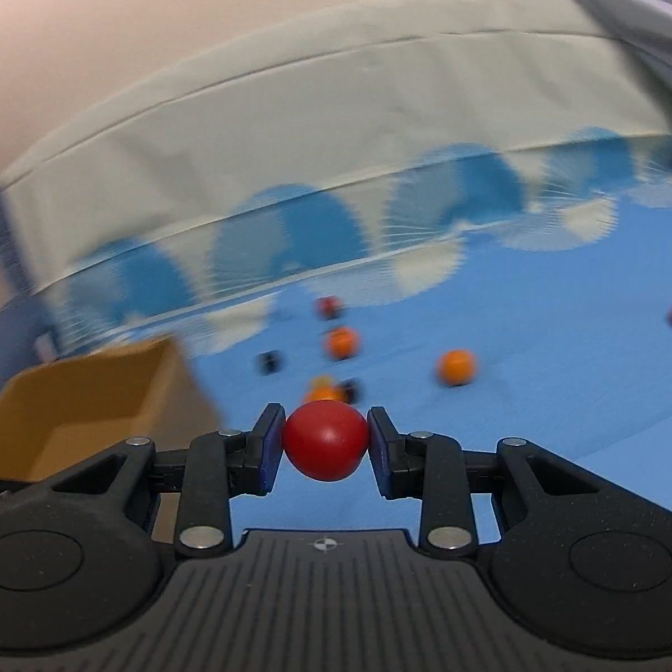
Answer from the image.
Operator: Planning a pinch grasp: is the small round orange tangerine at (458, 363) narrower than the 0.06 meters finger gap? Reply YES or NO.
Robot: YES
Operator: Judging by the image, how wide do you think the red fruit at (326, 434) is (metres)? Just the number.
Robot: 0.026
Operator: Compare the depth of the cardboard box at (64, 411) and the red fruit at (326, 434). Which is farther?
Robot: cardboard box
